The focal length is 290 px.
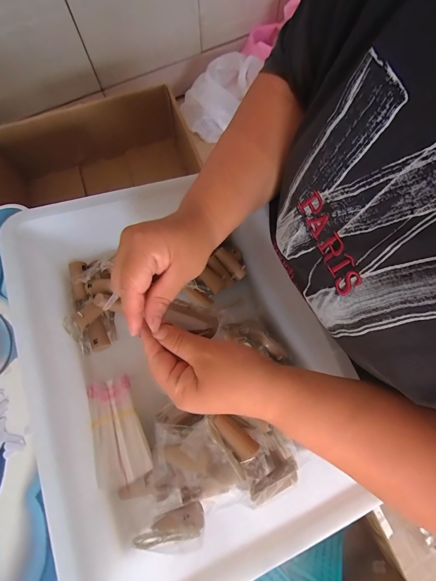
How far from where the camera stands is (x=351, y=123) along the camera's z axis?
0.196m

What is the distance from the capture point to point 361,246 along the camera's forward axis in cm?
20.5

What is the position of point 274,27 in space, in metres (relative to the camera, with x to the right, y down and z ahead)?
(0.217, -1.006, 1.096)

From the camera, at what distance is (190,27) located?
987 millimetres

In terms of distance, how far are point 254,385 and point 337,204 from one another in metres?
0.149

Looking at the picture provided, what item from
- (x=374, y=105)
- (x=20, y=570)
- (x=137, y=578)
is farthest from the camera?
(x=20, y=570)

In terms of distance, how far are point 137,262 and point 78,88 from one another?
114.4 centimetres

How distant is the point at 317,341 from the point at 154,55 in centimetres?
111.0

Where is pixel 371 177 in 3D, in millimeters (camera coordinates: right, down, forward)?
(107, -79, 200)

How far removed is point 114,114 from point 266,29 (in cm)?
86.2

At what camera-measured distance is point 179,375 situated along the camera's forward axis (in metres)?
0.233

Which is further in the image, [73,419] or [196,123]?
[196,123]

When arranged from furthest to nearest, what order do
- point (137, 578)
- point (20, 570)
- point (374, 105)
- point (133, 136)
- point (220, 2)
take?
point (220, 2)
point (133, 136)
point (20, 570)
point (137, 578)
point (374, 105)

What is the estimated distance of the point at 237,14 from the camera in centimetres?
101.5

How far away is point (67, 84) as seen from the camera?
3.201 ft

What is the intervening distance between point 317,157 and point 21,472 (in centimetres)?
40.1

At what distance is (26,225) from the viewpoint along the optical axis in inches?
11.48

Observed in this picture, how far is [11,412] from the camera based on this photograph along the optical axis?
0.994 feet

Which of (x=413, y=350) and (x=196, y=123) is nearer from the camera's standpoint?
(x=413, y=350)

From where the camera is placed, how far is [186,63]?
107.7cm

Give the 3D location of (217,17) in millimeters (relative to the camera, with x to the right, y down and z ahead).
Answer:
(-1, -943, 991)

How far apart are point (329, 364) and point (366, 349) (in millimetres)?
143

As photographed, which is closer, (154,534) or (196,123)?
(154,534)
